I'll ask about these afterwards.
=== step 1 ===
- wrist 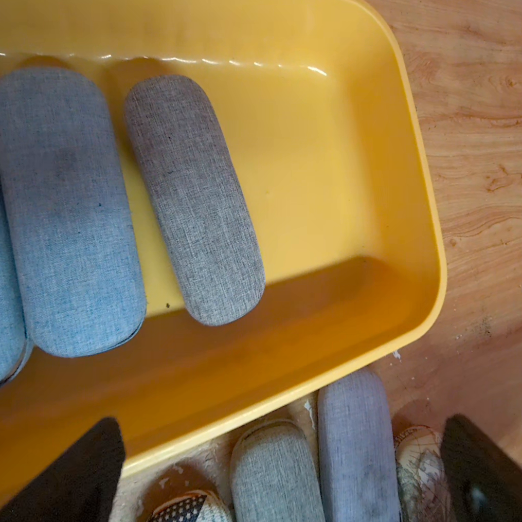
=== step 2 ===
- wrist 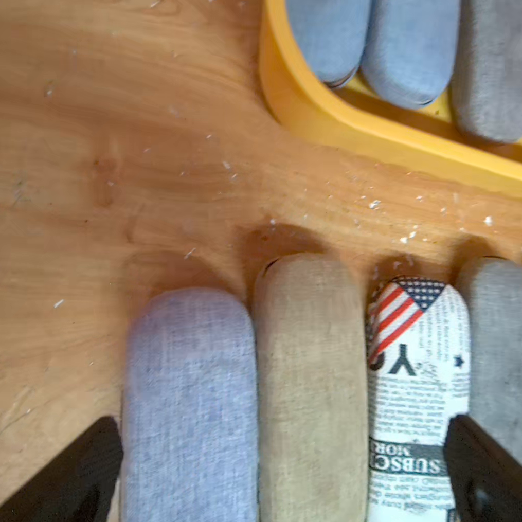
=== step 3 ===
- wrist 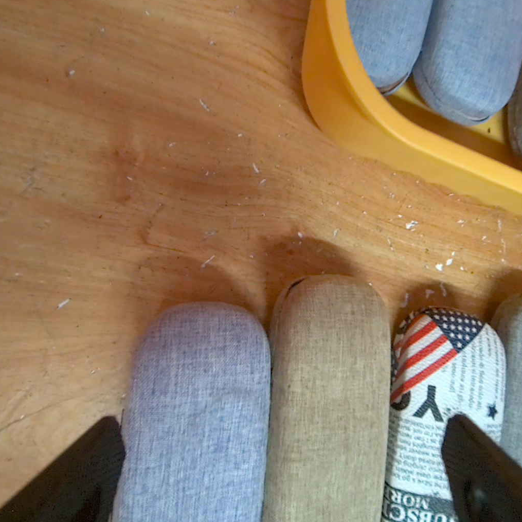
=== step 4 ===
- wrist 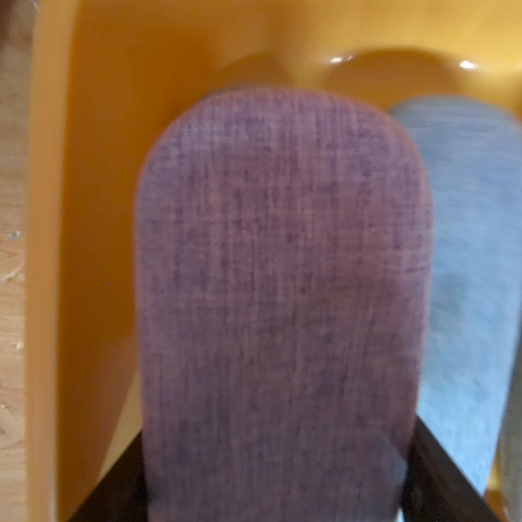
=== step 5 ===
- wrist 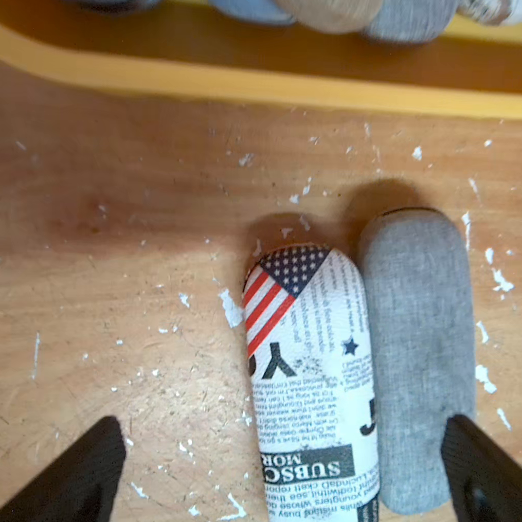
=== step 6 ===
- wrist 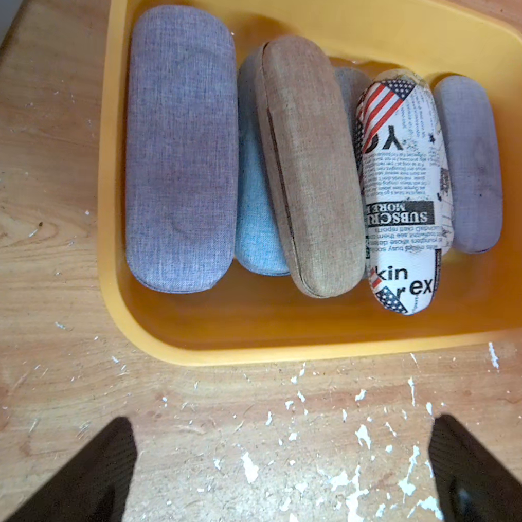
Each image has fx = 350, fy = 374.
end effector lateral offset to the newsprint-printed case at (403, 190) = Right 9 cm.
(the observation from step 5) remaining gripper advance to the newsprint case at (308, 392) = 5 cm.
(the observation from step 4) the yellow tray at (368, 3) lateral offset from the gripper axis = Right 3 cm.
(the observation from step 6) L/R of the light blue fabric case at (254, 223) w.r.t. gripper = Left.
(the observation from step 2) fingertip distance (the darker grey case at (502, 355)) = 19 cm.
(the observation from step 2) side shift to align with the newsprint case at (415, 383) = Right 8 cm.
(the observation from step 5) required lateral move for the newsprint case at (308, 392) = Right.
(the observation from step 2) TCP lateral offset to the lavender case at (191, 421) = Left 4 cm.
